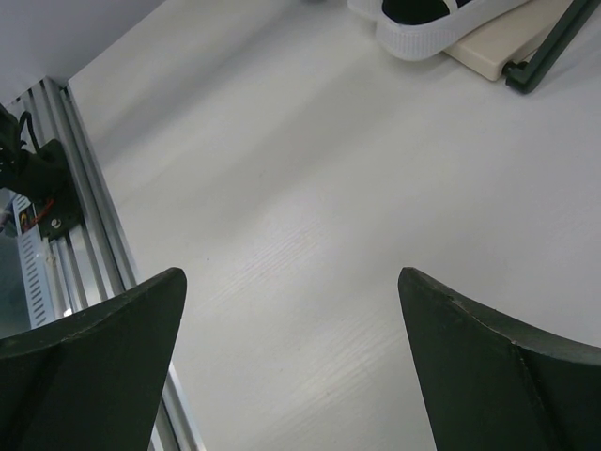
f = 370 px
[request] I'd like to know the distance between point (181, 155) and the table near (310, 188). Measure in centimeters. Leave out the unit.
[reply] 20.8
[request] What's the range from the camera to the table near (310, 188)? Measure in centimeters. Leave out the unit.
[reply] 41.8
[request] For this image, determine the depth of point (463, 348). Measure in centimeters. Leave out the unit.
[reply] 9.3
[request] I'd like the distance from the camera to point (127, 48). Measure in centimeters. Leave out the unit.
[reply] 67.2
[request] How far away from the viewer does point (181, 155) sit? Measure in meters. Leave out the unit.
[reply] 0.512
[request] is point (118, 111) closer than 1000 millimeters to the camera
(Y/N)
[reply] Y
